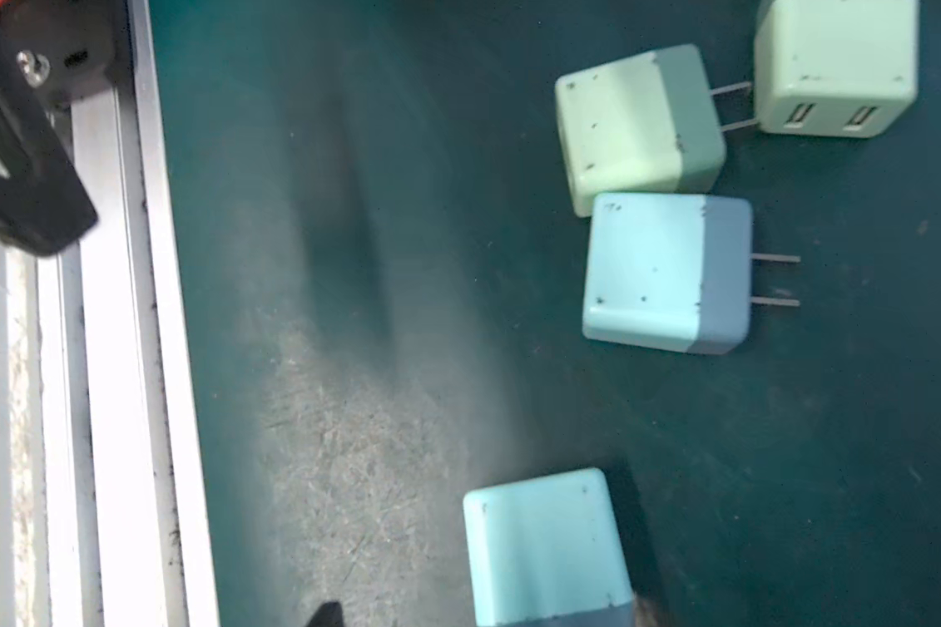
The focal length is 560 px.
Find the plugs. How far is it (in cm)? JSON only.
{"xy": [665, 273], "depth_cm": 16.2}
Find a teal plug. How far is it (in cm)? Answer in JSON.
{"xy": [544, 575], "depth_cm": 14.8}
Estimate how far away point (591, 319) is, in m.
0.166
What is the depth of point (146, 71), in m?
0.237
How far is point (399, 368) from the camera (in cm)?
19.2
